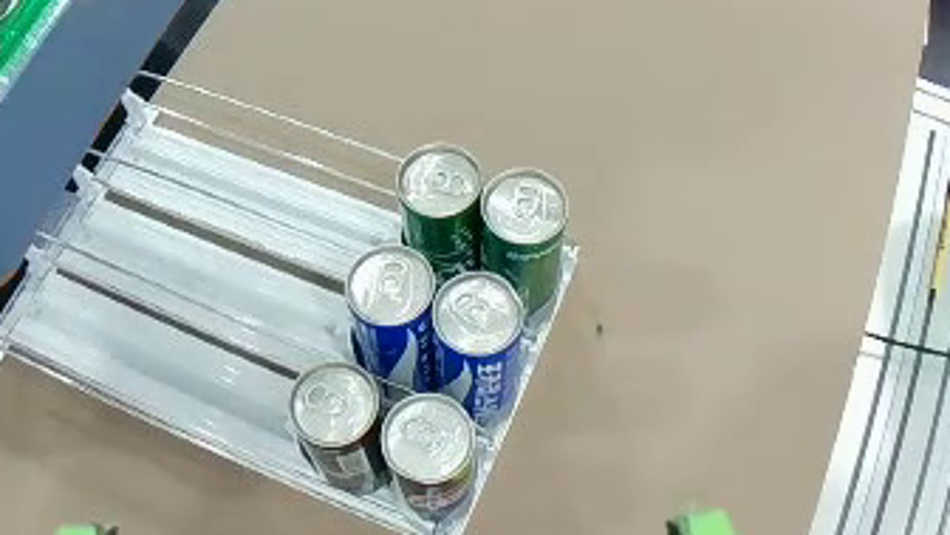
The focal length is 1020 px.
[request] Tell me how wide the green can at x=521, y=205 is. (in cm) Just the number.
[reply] 4.7
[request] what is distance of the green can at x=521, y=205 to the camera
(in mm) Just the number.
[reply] 598
